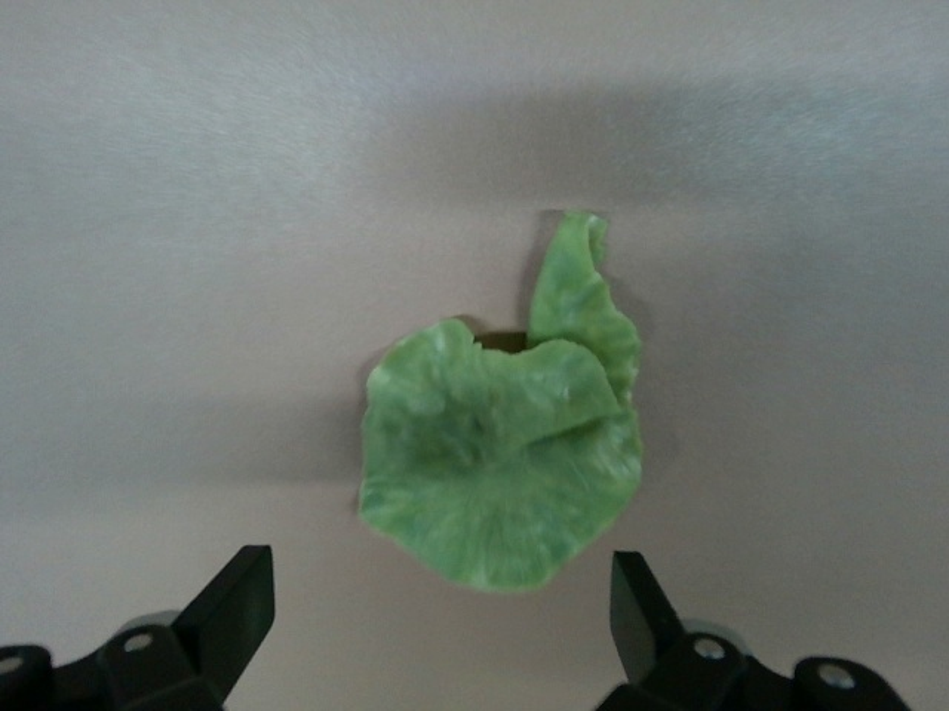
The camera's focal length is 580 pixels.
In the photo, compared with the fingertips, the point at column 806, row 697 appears lower.
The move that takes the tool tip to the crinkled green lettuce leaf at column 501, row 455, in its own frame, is 0.02 m to the right, 0.02 m up and 0.06 m forward.
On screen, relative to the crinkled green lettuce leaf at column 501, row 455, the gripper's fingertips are lower.
